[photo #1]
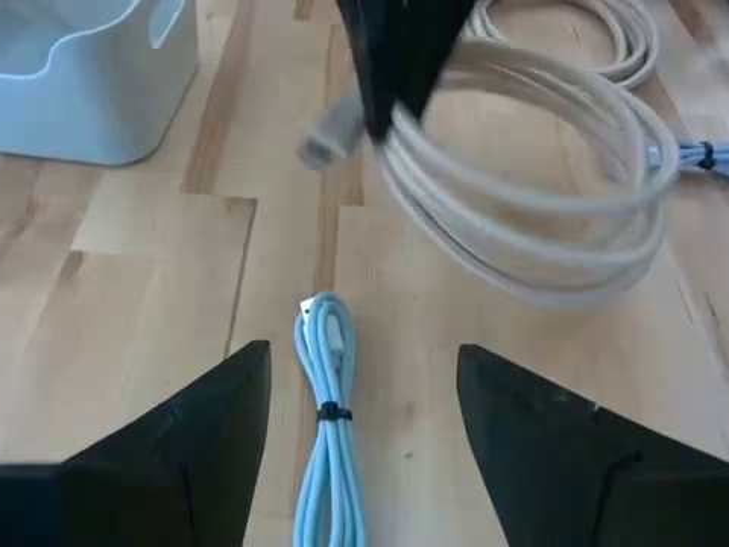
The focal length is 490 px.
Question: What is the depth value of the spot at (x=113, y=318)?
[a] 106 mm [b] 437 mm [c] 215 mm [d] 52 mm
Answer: [c] 215 mm

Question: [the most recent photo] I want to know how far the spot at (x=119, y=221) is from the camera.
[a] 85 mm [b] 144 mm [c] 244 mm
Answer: [c] 244 mm

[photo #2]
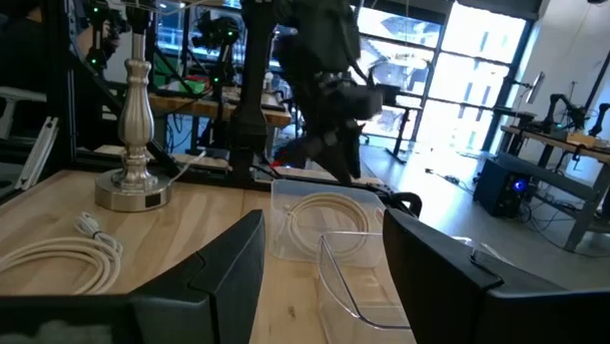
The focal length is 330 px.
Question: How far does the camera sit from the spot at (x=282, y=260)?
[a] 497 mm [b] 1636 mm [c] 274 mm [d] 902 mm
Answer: [a] 497 mm

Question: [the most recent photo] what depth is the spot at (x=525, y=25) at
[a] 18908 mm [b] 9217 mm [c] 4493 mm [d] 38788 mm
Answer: [c] 4493 mm

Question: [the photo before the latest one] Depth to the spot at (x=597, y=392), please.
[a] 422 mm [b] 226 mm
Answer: [b] 226 mm

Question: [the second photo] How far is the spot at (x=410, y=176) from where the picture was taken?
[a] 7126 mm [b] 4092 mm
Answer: [b] 4092 mm

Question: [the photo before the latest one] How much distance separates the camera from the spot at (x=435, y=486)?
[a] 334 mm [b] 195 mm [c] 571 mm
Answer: [b] 195 mm

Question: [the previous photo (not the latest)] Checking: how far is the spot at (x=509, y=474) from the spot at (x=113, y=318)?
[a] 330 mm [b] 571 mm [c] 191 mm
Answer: [c] 191 mm

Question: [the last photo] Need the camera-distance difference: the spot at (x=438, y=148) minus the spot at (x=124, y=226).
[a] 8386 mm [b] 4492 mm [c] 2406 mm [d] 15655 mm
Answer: [b] 4492 mm

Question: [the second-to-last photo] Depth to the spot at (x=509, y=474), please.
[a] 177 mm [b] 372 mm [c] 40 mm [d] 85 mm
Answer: [d] 85 mm

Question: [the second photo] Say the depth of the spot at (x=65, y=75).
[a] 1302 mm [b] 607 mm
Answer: [b] 607 mm

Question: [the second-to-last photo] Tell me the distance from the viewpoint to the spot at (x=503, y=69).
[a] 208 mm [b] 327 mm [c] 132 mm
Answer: [a] 208 mm

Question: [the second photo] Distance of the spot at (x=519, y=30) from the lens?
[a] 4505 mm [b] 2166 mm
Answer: [a] 4505 mm

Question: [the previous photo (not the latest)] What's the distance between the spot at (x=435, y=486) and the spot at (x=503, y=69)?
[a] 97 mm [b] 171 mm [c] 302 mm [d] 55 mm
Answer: [b] 171 mm

